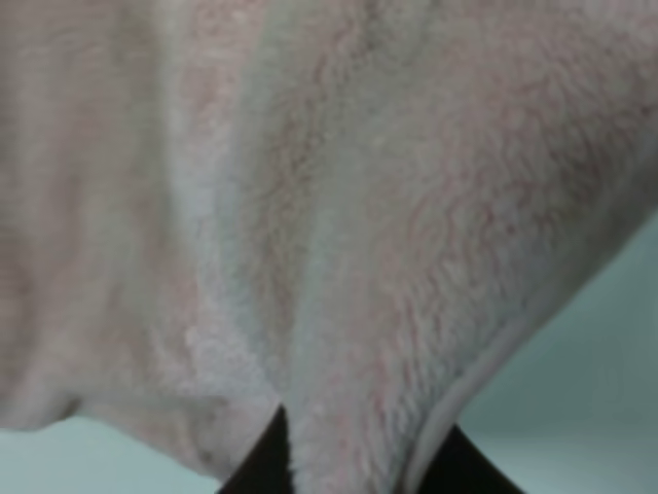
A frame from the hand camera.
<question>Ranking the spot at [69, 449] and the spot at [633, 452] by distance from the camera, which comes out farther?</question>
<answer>spot at [633, 452]</answer>
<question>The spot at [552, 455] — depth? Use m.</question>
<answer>0.247</answer>
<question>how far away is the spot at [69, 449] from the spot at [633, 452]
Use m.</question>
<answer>0.214</answer>
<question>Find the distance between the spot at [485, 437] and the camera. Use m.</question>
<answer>0.241</answer>
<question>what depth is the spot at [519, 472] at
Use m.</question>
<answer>0.246</answer>
